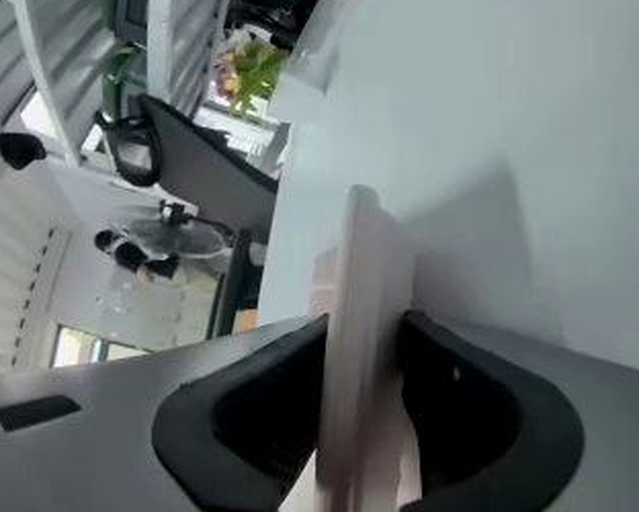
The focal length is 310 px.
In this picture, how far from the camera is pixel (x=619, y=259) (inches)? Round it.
~2 in
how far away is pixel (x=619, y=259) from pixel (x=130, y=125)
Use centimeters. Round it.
~91 cm
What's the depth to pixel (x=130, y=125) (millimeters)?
~699 mm
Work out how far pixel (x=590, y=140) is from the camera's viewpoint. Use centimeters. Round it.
~6 cm
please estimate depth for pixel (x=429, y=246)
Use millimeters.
~132 mm
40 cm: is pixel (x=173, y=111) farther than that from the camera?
Yes
